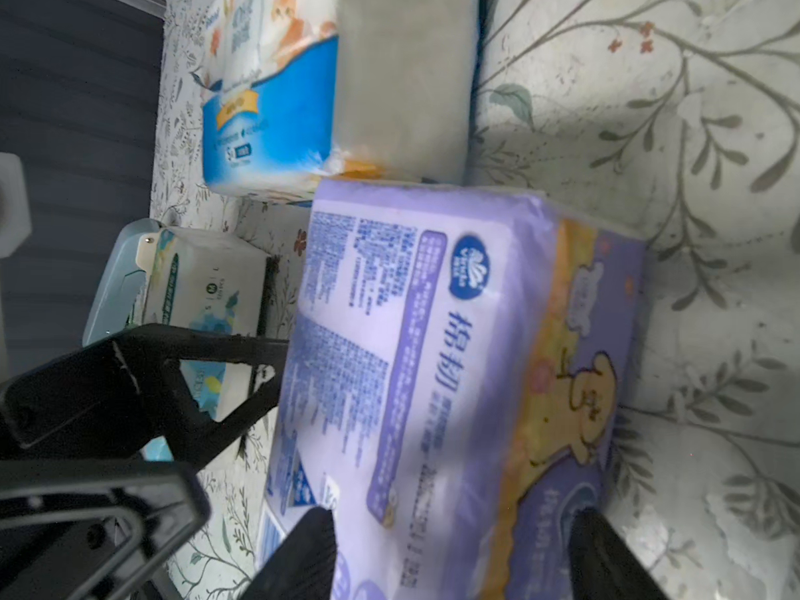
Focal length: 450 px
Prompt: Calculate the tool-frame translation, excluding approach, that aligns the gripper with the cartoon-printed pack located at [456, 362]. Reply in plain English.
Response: The sideways and vertical offset from the gripper's axis to the cartoon-printed pack located at [456, 362] is 0.001 m to the left and 0.032 m up.

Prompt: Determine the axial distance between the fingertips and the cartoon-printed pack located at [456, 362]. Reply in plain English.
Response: Projected onto the approach axis, the distance from the fingertips to the cartoon-printed pack located at [456, 362] comes to 0.014 m.

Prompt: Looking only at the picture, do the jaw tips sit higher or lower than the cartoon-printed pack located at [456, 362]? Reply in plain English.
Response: In the picture, the jaw tips appear lower than the cartoon-printed pack located at [456, 362].

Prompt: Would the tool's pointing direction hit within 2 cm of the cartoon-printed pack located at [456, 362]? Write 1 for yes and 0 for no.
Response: 0

